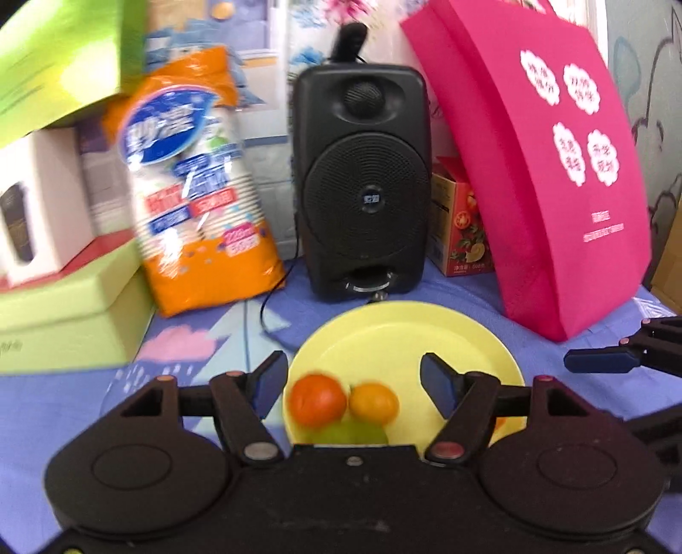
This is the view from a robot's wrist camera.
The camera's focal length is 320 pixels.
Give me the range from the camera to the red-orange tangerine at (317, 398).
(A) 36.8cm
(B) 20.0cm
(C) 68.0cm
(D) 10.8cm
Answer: (B)
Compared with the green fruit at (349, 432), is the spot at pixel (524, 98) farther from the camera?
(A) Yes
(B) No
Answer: (A)
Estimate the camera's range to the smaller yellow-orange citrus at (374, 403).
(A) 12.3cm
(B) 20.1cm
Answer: (B)
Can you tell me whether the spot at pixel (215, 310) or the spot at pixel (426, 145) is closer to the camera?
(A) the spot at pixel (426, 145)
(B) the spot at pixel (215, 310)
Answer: (A)
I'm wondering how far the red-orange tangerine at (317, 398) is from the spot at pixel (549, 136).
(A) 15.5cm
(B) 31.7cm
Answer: (B)
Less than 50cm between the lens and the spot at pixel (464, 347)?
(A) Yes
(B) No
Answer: (A)
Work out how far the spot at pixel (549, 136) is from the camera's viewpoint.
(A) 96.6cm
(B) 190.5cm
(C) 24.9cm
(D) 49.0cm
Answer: (C)
